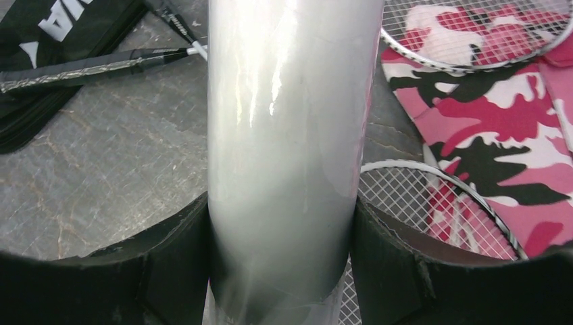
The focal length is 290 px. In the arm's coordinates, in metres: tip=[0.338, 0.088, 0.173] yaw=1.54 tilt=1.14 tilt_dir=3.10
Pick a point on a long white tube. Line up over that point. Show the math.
Long white tube: at (290, 128)
Spot straight below the gripper: (281, 196)
Offset right in the image ≈ 0.002 m
Offset up in the image ≈ 0.012 m
Image right, in the arm's axes = (cos(yaw), sin(yaw)) = (cos(1.54), sin(1.54)) = (0.031, 1.000)
Image up, in the arm's axes = (-sin(yaw), cos(yaw)) = (-1.000, 0.031)
Move = offset right × image right + offset up × image up = 0.002 × (0.031, 1.000) + 0.012 × (-1.000, 0.031) = (-0.012, 0.002) m
New position = tip + move = (0.338, 0.088) + (-0.012, 0.002) = (0.326, 0.090) m
Distance to move = √((-0.012)² + 0.002²) = 0.012 m
Lined up already (within 0.02 m)? 0.012 < 0.02, so yes
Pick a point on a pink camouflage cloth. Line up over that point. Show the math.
Pink camouflage cloth: at (493, 128)
Spot straight below the gripper: (281, 196)
Offset right in the image ≈ 0.219 m
Offset up in the image ≈ 0.087 m
Image right, in the arm's axes = (cos(yaw), sin(yaw)) = (cos(1.54), sin(1.54)) = (0.031, 1.000)
Image up, in the arm's axes = (-sin(yaw), cos(yaw)) = (-1.000, 0.031)
Move = offset right × image right + offset up × image up = 0.219 × (0.031, 1.000) + 0.087 × (-1.000, 0.031) = (-0.080, 0.222) m
New position = tip + move = (0.338, 0.088) + (-0.080, 0.222) = (0.258, 0.310) m
Distance to move = √((-0.080)² + 0.222²) = 0.236 m
Lined up already (within 0.02 m)? 0.236 ≥ 0.02, so no
